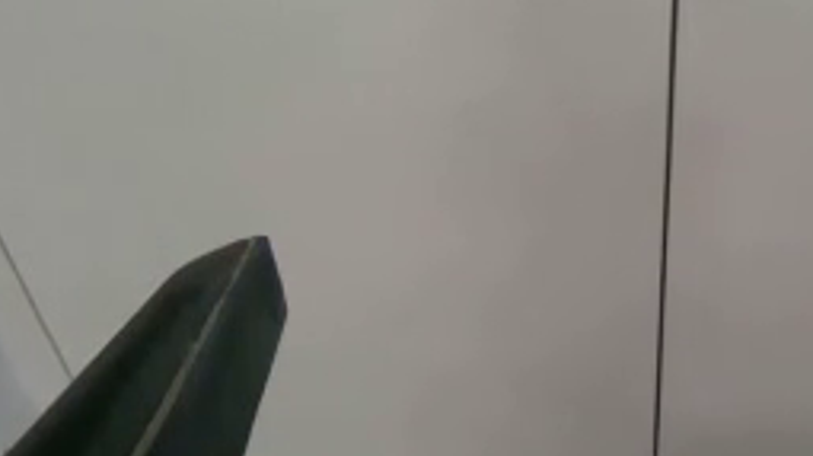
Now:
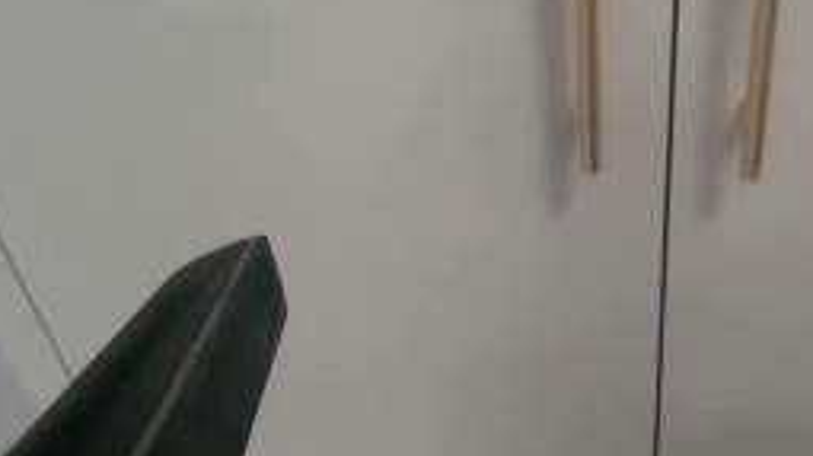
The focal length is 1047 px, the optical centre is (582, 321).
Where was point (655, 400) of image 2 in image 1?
[660, 236]
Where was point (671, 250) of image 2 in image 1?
[680, 29]
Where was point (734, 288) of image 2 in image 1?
[755, 82]
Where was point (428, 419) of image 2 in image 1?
[400, 265]
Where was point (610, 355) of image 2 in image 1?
[609, 176]
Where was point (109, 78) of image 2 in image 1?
out of view
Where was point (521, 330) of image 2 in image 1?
[505, 143]
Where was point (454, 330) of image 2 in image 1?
[427, 144]
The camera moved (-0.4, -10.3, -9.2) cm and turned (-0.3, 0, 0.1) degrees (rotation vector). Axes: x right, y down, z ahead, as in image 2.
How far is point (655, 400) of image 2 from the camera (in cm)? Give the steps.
Match in image 1: (660, 236)
Lens distortion: small
Without the rotation = (660, 236) rotated by (0.3, 0, -0.1) degrees = (660, 230)
Parallax in y = 230 - 400 = -170 px
Pixels from centre = 230 - 321 = -91 px
Depth = (focal length * move down - pixels from centre * move ahead) / parallax = (1047 * (-10.3) - (-91) * (-9.2)) / (-170) = (-10784.1 - 837.2) / (-170) = -11621.3 / (-170) = 68.4 cm
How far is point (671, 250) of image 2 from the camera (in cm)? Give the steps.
Match in image 1: (680, 29)
Lens distortion: small
Without the rotation = (680, 29) rotated by (0.3, 0, -0.1) degrees = (680, 23)
Parallax in y = 23 - 250 = -227 px
Pixels from centre = 23 - 321 = -298 px
Depth = (focal length * move down - pixels from centre * move ahead) / parallax = (1047 * (-10.3) - (-298) * (-9.2)) / (-227) = (-10784.1 - 2741.6) / (-227) = -13525.7 / (-227) = 59.6 cm
